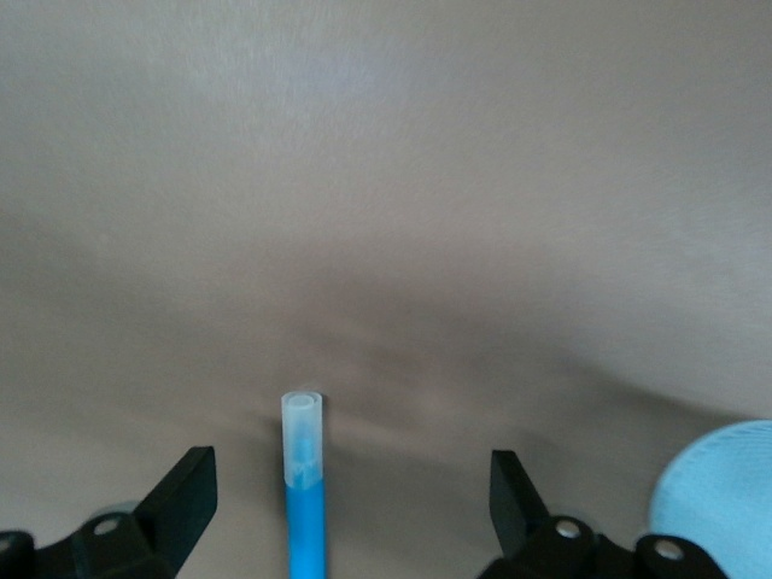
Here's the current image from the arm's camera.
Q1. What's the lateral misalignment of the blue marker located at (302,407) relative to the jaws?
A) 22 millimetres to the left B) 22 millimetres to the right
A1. A

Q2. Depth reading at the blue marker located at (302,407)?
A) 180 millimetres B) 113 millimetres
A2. A

